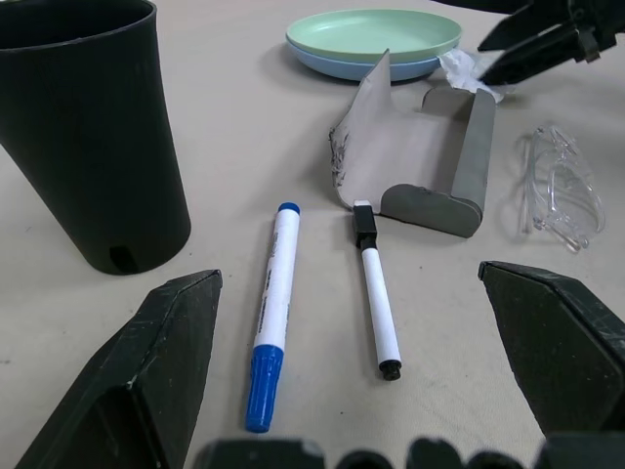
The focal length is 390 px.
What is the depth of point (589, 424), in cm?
6.3
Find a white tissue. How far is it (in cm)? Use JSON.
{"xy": [463, 67], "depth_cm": 32.6}
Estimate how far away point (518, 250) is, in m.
0.197
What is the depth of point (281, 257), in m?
0.174
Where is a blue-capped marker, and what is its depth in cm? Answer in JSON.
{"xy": [268, 356], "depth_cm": 13.6}
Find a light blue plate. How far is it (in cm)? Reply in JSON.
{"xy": [348, 70], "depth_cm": 33.0}
